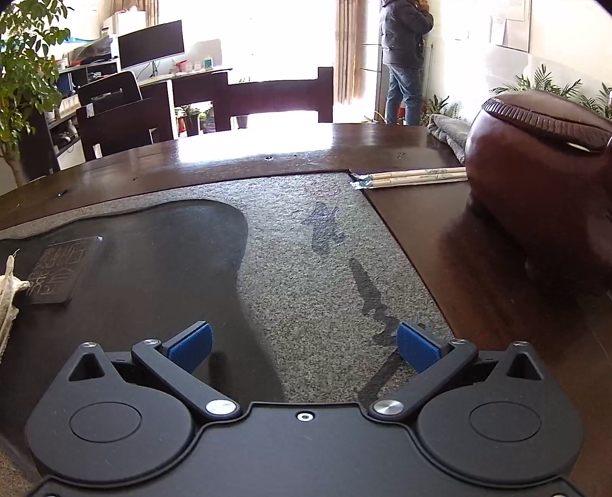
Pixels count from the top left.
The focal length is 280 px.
depth gap the spot at pixel <422, 166> vs the spot at pixel <537, 255>: 18.2 centimeters
front-most of the spot at pixel <151, 121>, the spot at pixel <347, 86>: the spot at pixel <151, 121>
nearer to lens (the spot at pixel <106, 109> / the spot at pixel <306, 170>): the spot at pixel <306, 170>
the spot at pixel <189, 33> z-depth: 233.8 centimeters
direct distance the spot at pixel <151, 121>–the spot at pixel <422, 166>: 90.5 centimeters
